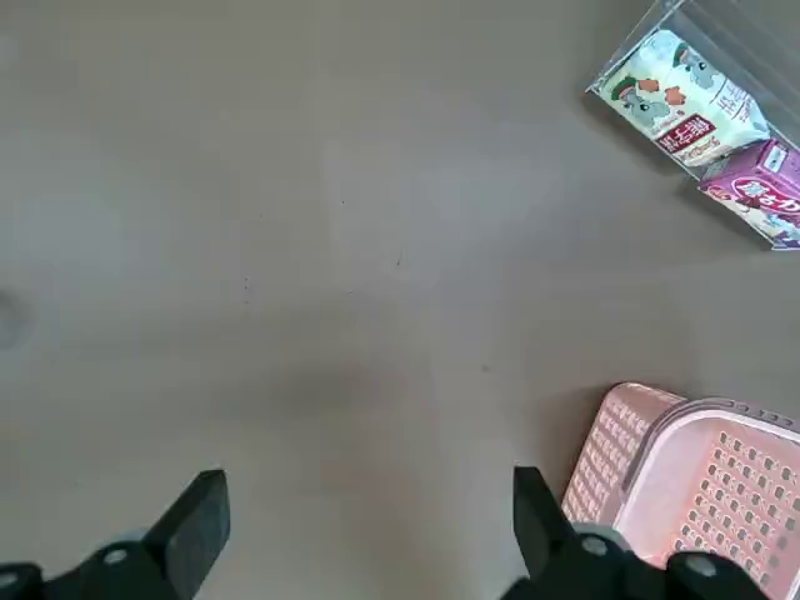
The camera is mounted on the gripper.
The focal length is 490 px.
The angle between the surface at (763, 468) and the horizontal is 87°.
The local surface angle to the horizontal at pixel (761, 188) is 81°.
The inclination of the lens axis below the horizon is 83°.
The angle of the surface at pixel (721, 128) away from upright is 18°.
